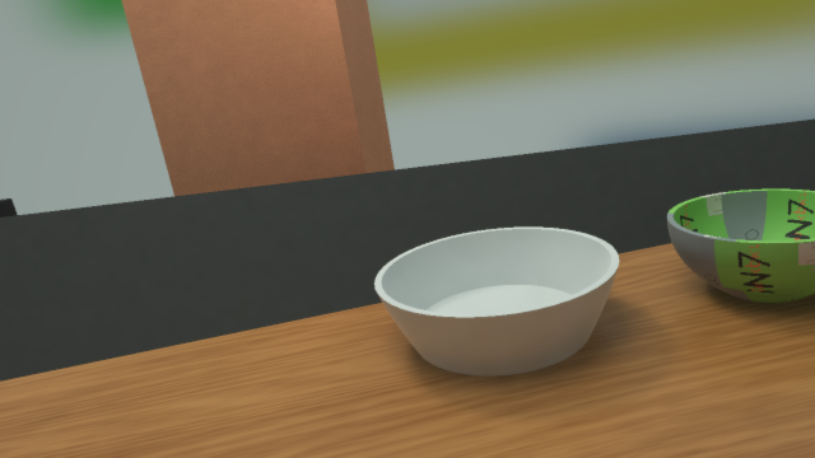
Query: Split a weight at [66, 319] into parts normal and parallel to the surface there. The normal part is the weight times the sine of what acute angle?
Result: Around 90°
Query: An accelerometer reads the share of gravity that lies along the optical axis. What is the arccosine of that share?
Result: Around 74°
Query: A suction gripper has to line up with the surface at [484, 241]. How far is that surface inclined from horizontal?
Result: Around 72°
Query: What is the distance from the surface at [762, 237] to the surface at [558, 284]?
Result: Around 0.110 metres
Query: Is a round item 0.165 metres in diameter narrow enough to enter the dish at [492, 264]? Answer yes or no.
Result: No
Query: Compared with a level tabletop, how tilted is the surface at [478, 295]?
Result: Around 1°
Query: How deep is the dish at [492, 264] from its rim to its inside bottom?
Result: Around 0.028 metres
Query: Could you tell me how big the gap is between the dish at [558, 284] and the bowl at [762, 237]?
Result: Around 0.031 metres
